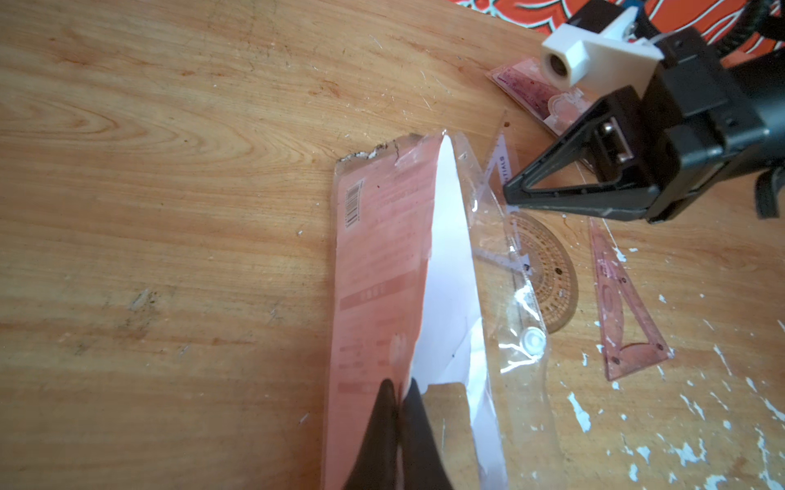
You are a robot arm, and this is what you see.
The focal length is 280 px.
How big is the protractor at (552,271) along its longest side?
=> 8.3 cm
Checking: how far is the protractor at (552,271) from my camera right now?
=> 21.7 cm
